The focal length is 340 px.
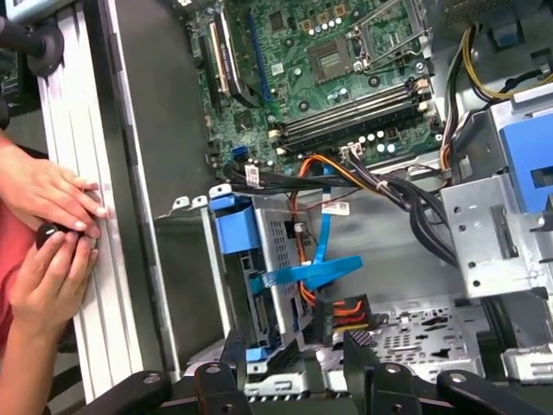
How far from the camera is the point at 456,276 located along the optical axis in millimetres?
330

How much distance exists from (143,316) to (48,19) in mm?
554

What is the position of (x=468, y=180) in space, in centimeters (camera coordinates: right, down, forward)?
(15.3, -2.5, 26.8)

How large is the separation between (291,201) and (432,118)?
0.505 ft

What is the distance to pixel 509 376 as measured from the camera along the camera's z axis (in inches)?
6.78

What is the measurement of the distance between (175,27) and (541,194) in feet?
1.31

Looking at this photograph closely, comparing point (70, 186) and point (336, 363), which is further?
point (70, 186)

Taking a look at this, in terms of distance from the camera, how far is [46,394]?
1.859ft

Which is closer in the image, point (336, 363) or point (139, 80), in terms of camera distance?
point (336, 363)

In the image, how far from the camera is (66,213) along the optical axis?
46.0 centimetres

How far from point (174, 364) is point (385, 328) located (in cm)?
18.1

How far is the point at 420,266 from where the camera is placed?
13.52 inches

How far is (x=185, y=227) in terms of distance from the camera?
1.079 feet

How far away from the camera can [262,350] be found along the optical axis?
0.748 feet

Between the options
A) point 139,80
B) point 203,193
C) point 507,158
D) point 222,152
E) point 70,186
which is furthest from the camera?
point 70,186

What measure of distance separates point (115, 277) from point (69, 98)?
0.942ft

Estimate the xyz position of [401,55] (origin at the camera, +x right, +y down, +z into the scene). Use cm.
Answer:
(12.0, -14.9, 32.3)

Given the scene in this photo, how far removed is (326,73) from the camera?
1.188ft

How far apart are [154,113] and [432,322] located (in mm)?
303

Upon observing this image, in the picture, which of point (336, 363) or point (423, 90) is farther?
point (423, 90)

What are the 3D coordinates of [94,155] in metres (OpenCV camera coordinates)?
(-0.267, -0.085, 0.503)

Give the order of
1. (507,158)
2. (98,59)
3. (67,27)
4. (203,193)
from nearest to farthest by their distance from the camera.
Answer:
(507,158) < (98,59) < (203,193) < (67,27)

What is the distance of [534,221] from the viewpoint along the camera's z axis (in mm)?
174
